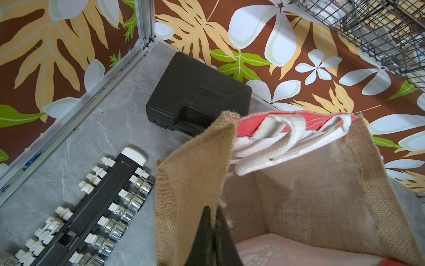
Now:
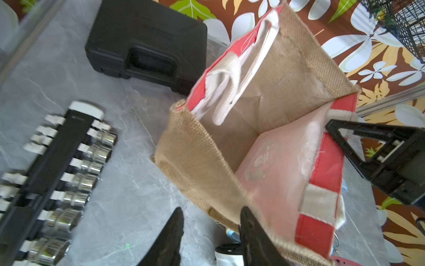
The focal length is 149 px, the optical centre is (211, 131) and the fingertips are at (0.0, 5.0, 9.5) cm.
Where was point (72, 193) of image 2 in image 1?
[103, 239]
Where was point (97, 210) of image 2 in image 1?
[118, 261]
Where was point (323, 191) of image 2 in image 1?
out of view
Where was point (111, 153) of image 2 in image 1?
[143, 202]
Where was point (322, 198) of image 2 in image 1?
out of view
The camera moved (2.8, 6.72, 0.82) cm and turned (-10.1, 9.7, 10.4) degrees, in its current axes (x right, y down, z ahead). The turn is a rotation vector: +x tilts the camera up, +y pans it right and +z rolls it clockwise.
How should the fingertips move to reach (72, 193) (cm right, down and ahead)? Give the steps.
Match in image 1: (103, 239)
Lens distortion: small
Corrected for the turn = (103, 239) rotated by (10.1, -9.7, -10.4) degrees = (97, 233)
Disparity in y = 233 - 193 = 40 px
Pixels from centre = 233 - 131 = 102 px
Depth = (focal length * move down - pixels from centre * move ahead) / disparity = (149 * 6.72 - 102 * 0.82) / 40 = (1001.28 - 83.64) / 40 = 917.64 / 40 = 22.9 cm
Right of the camera: about -21.5 cm
Down from the camera: about 8.9 cm
From the fingertips = (right, down, depth) - fingertips = (-21.5, 8.9, 22.9) - (0.0, 5.0, 9.5) = (-21.5, 3.9, 13.4) cm
Would the fingertips close on that exact spot? no
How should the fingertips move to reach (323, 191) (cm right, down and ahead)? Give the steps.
Match in image 1: out of view, so can't triangulate
Estimated depth: about 17.1 cm
Right of the camera: about 12.9 cm
Down from the camera: about 6.5 cm
From the fingertips = (right, down, depth) - fingertips = (12.9, 6.5, 17.1) - (0.0, 5.0, 9.5) = (12.9, 1.5, 7.6) cm
Would the fingertips close on that exact spot? no
